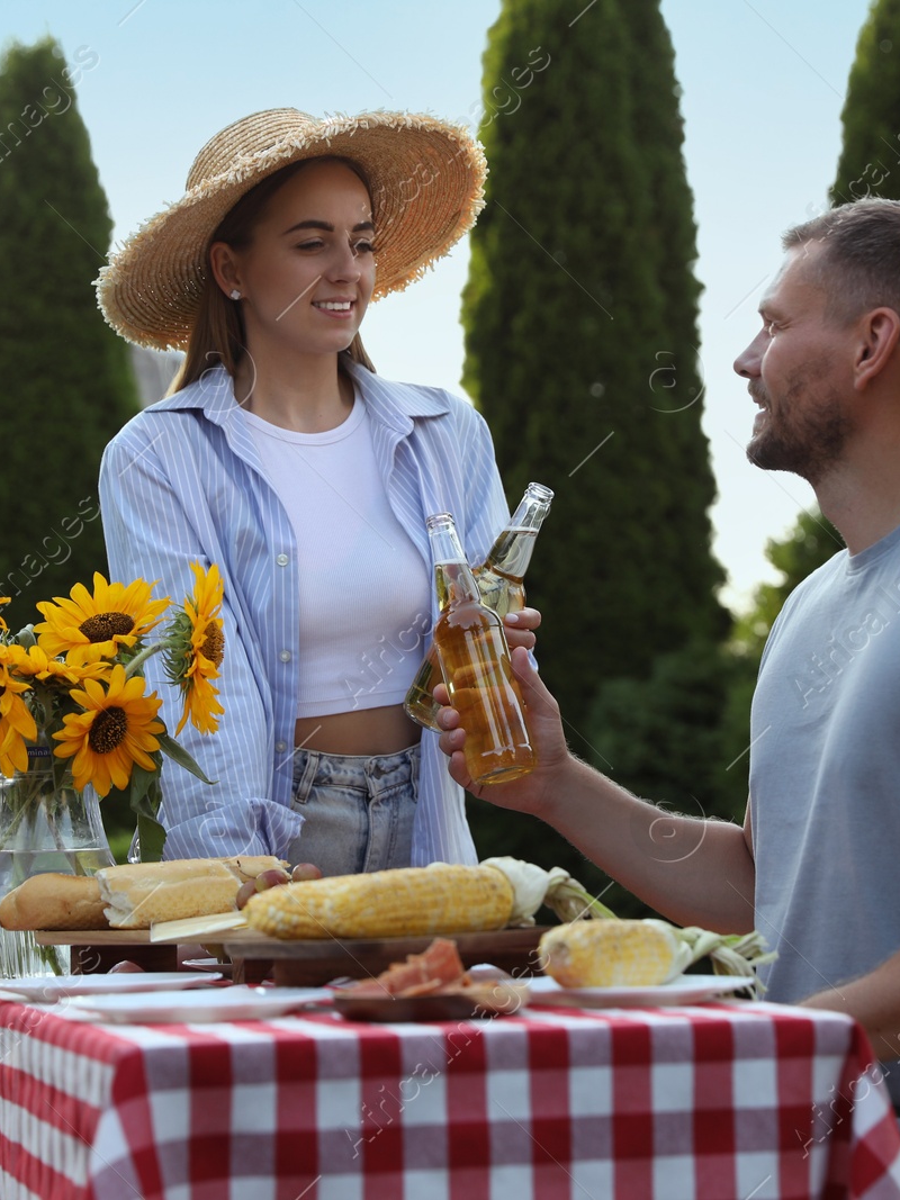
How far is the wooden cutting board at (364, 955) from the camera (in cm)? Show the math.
Edges: (231, 963), (538, 951)
Actual span ~ 28.9 cm
Apparent span = sqrt((538 - 231)**2 + (963 - 951)**2) = 307 px
Focal length ~ 1680 px
Depth = focal length * actual span / apparent span = 1680 * 28.9 / 307 = 158.1 cm
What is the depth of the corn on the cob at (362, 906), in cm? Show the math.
Edges: (244, 909), (514, 894)
Actual span ~ 25.6 cm
Apparent span = sqrt((514 - 244)**2 + (909 - 894)**2) = 270 px
Depth = focal length * actual span / apparent span = 1680 * 25.6 / 270 = 159.3 cm
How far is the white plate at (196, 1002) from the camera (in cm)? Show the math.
Edges: (74, 1007), (332, 992)
Actual span ~ 22.3 cm
Apparent span = sqrt((332 - 74)**2 + (1007 - 992)**2) = 258 px
Depth = focal length * actual span / apparent span = 1680 * 22.3 / 258 = 145.2 cm
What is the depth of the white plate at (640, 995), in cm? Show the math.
Edges: (526, 986), (751, 985)
Actual span ~ 20.1 cm
Apparent span = sqrt((751 - 526)**2 + (986 - 985)**2) = 225 px
Depth = focal length * actual span / apparent span = 1680 * 20.1 / 225 = 150.1 cm
